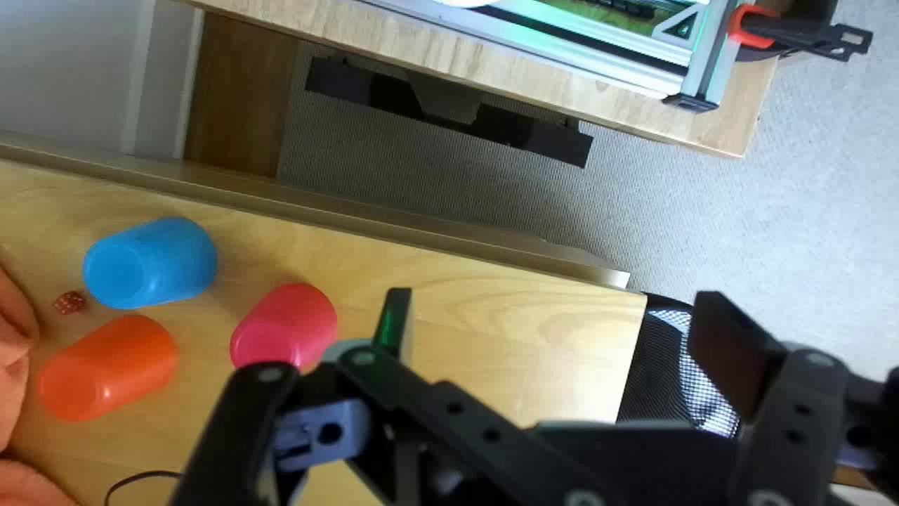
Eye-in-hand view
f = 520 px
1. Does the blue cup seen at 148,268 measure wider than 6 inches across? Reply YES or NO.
NO
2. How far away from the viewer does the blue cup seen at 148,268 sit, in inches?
Around 15.3 inches
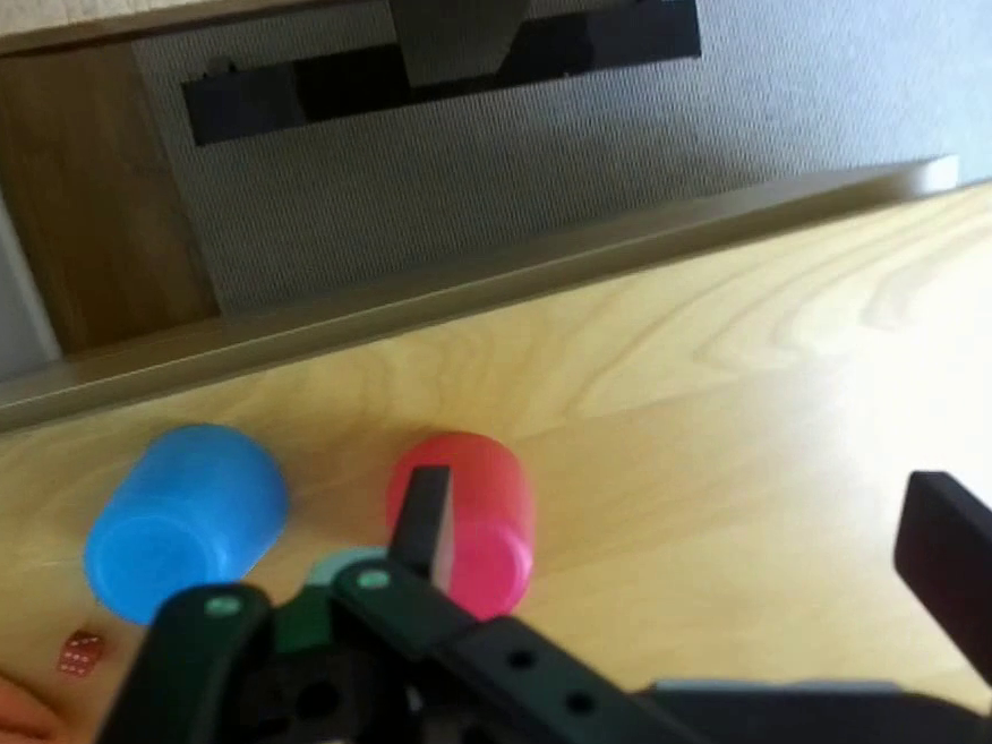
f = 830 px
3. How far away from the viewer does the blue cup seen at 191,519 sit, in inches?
Around 13.0 inches
